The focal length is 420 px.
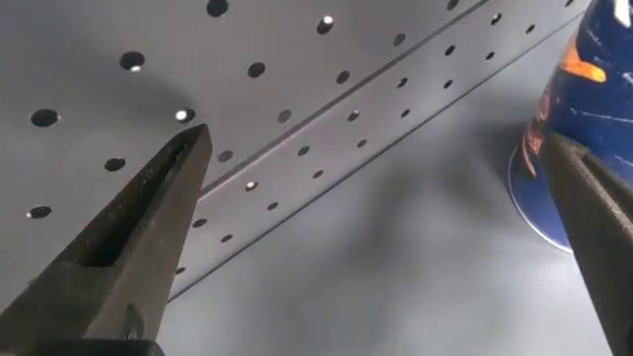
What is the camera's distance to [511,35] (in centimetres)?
19.3

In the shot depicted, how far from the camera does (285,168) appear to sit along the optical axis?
17.5 cm

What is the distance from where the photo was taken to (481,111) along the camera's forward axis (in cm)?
20.6

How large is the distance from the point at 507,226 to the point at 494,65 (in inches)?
3.22

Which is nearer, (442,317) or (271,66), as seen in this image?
(271,66)

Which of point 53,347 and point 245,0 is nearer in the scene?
point 53,347

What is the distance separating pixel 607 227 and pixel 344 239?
0.120 m

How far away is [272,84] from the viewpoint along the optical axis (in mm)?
137

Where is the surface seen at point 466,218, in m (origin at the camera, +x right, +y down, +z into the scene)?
(0.067, 0.018, 0.187)

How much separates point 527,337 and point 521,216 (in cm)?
5.0

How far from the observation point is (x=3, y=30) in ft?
0.293

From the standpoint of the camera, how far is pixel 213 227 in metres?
0.179

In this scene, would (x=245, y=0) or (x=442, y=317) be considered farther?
(x=442, y=317)

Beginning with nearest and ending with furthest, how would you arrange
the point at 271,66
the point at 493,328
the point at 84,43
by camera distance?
the point at 84,43 → the point at 271,66 → the point at 493,328

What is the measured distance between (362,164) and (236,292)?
8.4cm

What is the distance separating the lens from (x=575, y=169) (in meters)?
0.102

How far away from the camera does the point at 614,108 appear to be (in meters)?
0.102

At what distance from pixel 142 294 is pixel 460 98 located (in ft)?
0.579

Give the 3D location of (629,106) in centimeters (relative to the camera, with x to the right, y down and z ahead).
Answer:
(7.7, -1.8, 9.8)

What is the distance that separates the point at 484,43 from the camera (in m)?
0.187

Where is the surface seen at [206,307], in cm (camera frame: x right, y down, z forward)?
(-5.0, 5.9, 19.9)

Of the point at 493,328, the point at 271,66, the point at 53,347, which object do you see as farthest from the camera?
the point at 493,328

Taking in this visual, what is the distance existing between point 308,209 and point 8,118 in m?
0.128
